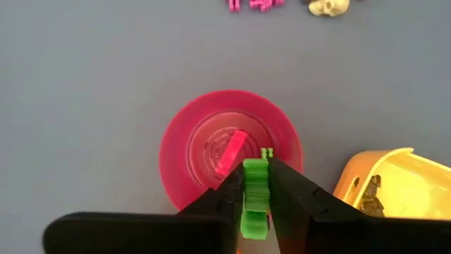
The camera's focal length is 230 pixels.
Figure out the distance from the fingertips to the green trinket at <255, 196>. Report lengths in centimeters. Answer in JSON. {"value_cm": 1.6}
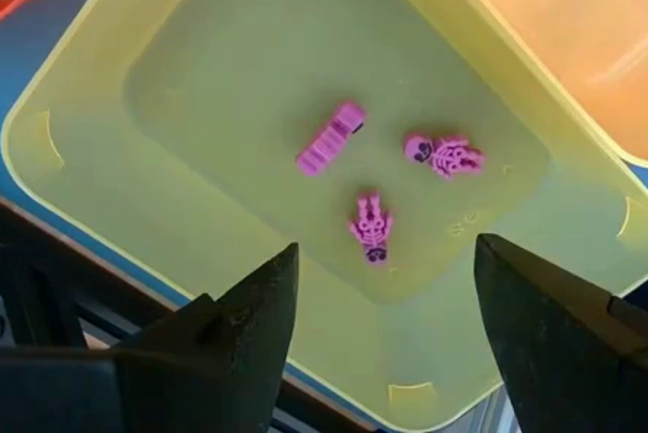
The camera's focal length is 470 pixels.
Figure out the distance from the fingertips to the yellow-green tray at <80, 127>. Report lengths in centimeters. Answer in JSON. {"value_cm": 11.9}
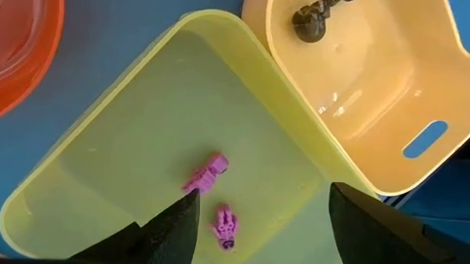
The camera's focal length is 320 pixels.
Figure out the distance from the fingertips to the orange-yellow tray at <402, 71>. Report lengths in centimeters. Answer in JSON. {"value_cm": 17.9}
